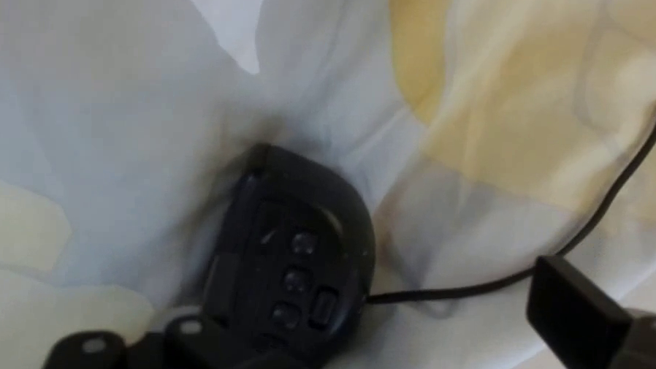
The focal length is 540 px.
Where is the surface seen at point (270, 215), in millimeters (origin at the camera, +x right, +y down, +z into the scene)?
(-22, 12, 202)

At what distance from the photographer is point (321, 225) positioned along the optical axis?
205 mm

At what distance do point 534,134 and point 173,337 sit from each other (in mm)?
194

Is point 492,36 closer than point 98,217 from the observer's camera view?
No

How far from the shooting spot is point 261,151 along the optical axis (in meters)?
0.213

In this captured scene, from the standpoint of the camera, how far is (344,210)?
0.212 metres

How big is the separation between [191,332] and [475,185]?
168mm

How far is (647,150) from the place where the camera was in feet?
0.828

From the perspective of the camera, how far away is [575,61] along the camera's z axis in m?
0.253

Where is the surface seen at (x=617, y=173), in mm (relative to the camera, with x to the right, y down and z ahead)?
(126, -4, 247)

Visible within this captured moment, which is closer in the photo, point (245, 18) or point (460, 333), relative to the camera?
point (245, 18)

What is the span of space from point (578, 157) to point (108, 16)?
200 mm

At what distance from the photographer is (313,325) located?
20.9 cm

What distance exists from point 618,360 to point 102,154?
16.9cm

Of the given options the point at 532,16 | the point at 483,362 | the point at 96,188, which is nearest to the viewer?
the point at 96,188

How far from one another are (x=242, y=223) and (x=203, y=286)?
0.129ft

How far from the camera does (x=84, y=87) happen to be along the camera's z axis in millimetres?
184

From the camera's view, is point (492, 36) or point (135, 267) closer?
point (135, 267)

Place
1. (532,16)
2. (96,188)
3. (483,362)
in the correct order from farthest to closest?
(532,16)
(483,362)
(96,188)

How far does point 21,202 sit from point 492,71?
20.1cm

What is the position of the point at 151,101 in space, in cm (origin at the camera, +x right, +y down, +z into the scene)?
(-6.4, -3.0, 19.3)

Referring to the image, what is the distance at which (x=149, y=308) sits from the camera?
0.691 ft

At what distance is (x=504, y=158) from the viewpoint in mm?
246
